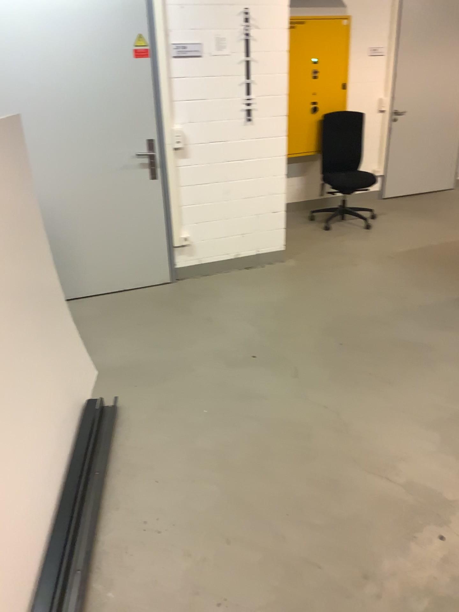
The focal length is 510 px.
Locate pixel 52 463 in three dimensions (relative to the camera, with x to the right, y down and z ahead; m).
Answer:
(-0.70, 0.65, 2.00)

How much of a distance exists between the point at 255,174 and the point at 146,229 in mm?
977

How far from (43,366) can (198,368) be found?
94 centimetres

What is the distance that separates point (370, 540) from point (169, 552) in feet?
2.32

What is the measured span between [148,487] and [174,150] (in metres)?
2.48

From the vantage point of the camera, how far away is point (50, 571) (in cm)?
169

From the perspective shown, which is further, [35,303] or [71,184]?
[71,184]

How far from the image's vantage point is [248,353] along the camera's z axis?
300 centimetres

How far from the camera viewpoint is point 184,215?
393 centimetres

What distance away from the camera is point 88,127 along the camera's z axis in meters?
3.42

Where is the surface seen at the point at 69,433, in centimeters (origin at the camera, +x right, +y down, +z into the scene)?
(-71, 59, 224)

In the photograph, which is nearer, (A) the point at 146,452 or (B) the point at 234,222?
(A) the point at 146,452

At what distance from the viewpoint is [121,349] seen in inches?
121

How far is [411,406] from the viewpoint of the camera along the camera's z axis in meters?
2.47

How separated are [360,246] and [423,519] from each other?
3201 mm

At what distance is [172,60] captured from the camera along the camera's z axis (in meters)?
3.46

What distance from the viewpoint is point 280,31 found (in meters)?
3.66

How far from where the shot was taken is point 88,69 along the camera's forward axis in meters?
3.29

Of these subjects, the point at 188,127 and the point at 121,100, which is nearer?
the point at 121,100

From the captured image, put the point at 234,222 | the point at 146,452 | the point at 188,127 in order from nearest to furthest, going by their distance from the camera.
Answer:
the point at 146,452
the point at 188,127
the point at 234,222

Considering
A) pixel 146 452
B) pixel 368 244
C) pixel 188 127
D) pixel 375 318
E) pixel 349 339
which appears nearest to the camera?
pixel 146 452

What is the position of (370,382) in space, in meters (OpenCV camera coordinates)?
(0.75, 0.44, 2.68)

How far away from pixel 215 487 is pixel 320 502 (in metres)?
0.42
